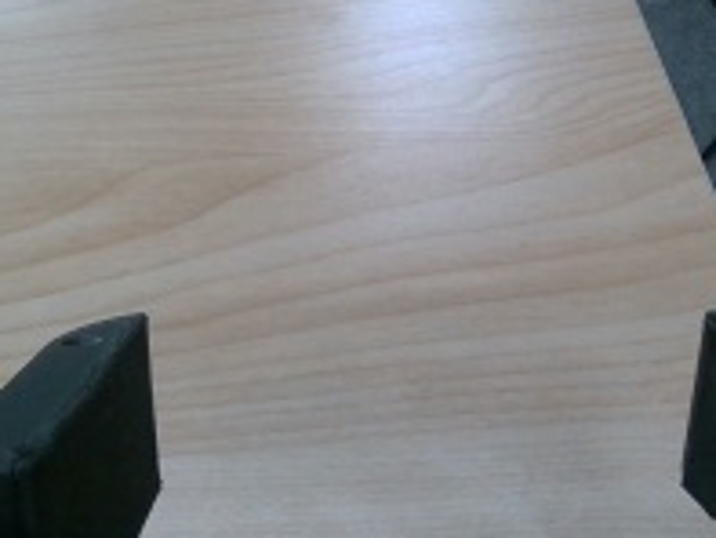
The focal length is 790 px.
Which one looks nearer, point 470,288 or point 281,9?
point 470,288

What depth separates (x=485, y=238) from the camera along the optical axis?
18.8 centimetres

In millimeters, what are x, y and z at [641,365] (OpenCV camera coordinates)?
(59, 20, 163)

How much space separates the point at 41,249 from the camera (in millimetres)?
197

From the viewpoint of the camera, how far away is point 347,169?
0.207 m

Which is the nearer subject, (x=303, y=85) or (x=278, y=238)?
(x=278, y=238)

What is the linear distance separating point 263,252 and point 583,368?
7.9cm

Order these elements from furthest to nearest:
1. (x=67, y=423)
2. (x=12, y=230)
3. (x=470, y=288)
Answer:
1. (x=12, y=230)
2. (x=470, y=288)
3. (x=67, y=423)

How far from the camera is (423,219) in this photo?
194 mm

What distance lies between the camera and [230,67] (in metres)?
0.237

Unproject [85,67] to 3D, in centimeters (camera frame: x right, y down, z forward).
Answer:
(-8.3, -6.1, 24.3)

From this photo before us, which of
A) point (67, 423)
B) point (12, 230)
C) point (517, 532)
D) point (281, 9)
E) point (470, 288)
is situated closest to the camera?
point (67, 423)

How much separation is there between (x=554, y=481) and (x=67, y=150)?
155 millimetres

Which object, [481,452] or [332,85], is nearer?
[481,452]

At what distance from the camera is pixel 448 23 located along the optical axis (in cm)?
24.3

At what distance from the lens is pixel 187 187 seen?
0.679 feet

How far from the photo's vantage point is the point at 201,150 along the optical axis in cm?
21.5

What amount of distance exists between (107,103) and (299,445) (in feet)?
0.413

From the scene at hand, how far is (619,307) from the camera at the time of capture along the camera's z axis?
173mm

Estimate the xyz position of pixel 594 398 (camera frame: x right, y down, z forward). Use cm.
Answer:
(4.8, 2.6, 16.0)

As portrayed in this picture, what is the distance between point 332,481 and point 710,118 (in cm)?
112.7

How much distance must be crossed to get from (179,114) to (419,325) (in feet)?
0.324

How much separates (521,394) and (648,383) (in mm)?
26
